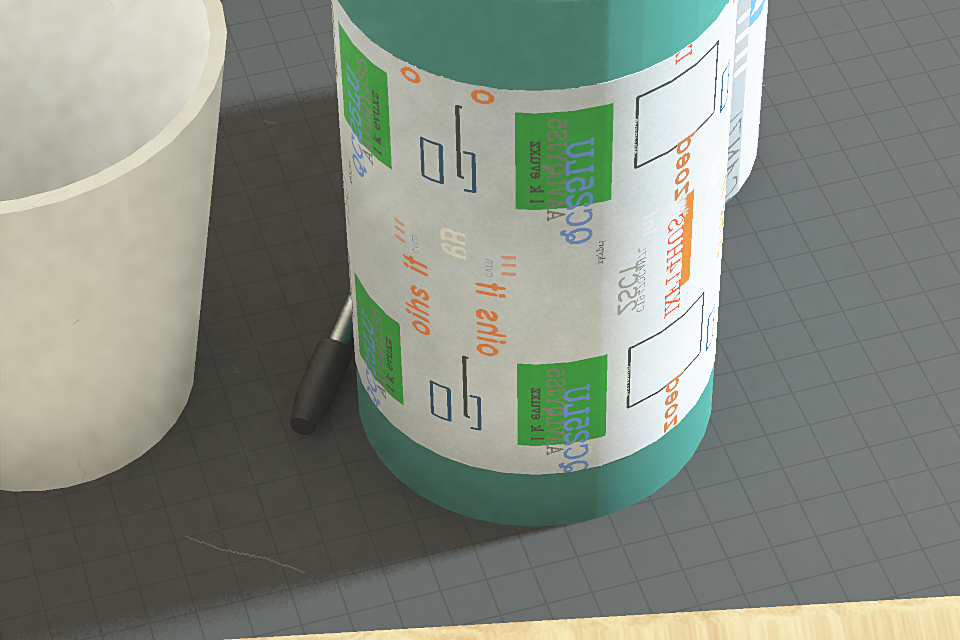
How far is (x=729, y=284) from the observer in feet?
1.947

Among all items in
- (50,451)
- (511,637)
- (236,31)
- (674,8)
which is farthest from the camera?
(236,31)

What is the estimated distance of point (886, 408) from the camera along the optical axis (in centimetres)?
57.0

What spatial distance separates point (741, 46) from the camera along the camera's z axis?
573mm

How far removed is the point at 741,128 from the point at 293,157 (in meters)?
0.097

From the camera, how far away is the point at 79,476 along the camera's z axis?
0.557 metres

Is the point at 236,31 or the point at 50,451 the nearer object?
the point at 50,451

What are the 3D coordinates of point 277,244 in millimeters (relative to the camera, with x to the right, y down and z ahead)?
(-42, -15, 603)

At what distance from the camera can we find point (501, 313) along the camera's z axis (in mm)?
510

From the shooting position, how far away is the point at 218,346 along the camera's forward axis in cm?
58.4

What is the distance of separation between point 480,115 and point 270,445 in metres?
0.113

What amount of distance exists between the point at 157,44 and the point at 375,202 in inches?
2.61

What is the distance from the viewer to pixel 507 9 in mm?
460

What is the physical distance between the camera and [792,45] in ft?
2.113

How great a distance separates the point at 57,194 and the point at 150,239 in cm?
2.8

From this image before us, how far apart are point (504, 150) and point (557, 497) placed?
88 millimetres

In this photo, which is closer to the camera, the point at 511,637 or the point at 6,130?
the point at 511,637

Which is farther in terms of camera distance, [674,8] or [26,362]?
[26,362]

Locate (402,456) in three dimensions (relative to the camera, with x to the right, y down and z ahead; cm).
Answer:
(-1.5, 2.6, 55.3)

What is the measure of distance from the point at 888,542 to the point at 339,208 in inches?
5.47

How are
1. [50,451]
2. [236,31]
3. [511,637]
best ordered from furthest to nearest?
[236,31] → [50,451] → [511,637]

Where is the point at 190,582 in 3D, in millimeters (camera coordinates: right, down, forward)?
(-53, 48, 542)

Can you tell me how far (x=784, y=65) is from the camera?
64.0 cm
